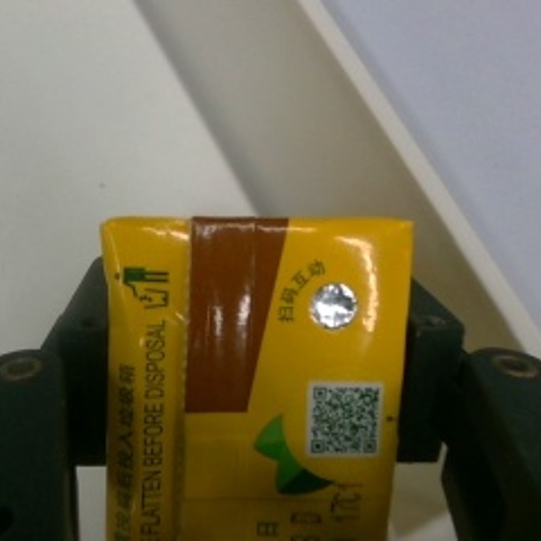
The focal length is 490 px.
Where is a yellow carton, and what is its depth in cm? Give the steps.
Pixel: (260, 303)
Opposite edges: (111, 379), (400, 379)
Apparent span = 400 - 111 = 289 px
Real span ≈ 4.3 cm
Distance from the camera = focal length · real span / apparent span = 490 · 4.3 / 289 = 7.3 cm
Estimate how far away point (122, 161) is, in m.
0.192
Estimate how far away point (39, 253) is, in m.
0.184
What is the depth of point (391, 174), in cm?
19.0
